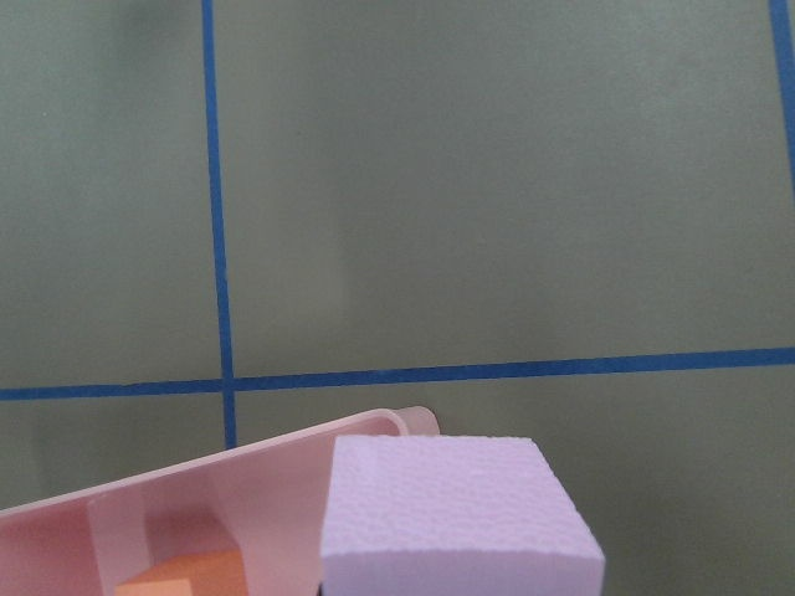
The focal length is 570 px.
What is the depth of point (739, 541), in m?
0.337
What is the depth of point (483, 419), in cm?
38.4
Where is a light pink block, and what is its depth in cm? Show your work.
Position in the image: (435, 515)
Opposite edges: (326, 515), (579, 515)
Span in pixels = 579 - 326 = 253 px
True span ≈ 4.6 cm
Distance = focal length · true span / span in pixels = 570 · 4.6 / 253 = 10.4 cm
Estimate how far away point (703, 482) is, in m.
0.345
